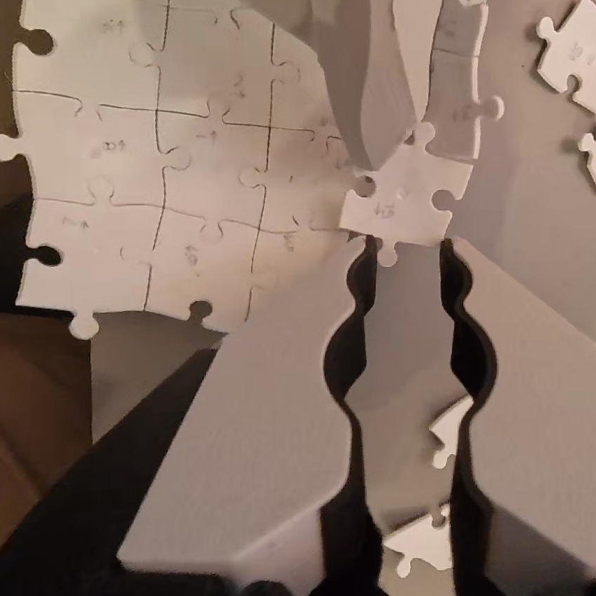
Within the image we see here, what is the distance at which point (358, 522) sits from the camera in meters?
0.075

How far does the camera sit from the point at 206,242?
0.162m

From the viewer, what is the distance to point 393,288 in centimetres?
17.0

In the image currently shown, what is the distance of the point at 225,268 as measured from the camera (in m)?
0.163

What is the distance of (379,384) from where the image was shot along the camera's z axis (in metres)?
0.175
